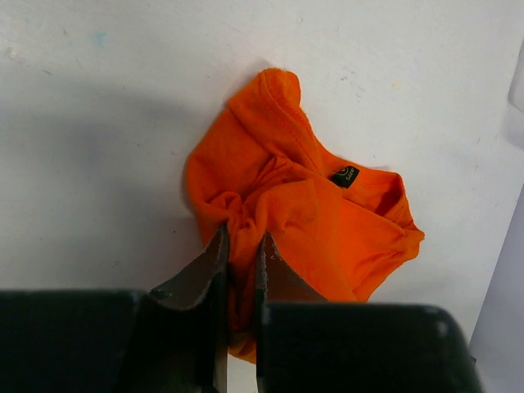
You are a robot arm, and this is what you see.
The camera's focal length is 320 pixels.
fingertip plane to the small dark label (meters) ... 0.06
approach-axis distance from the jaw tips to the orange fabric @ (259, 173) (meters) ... 0.03
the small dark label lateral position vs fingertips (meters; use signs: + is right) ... 0.06
